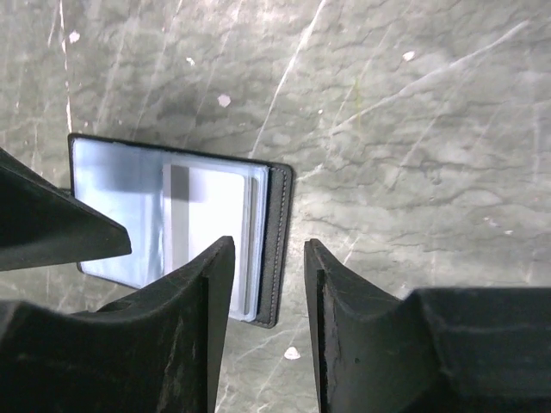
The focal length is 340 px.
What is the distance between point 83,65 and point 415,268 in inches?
9.26

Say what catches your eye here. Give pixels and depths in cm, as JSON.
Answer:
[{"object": "open black bi-fold card holder", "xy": [173, 224], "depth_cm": 21.0}]

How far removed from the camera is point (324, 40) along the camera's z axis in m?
0.166

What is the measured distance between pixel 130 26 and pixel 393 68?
0.153 meters

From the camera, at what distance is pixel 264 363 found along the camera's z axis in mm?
223

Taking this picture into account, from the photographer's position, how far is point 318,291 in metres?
0.094

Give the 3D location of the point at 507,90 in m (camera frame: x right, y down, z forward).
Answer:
(0.099, -0.050, 0.147)

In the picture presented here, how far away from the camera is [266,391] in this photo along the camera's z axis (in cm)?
22.8

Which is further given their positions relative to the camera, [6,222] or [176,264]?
[176,264]

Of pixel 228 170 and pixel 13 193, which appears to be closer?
pixel 13 193

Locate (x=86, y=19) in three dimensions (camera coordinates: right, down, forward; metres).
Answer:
(-0.121, -0.114, 0.207)

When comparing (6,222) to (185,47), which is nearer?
(6,222)

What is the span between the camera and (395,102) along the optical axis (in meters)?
0.163

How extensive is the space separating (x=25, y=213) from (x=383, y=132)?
0.171 m

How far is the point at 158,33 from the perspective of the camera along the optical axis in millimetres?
194

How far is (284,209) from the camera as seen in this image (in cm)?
19.1

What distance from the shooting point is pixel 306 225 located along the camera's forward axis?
0.191 m

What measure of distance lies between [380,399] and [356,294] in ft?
0.109
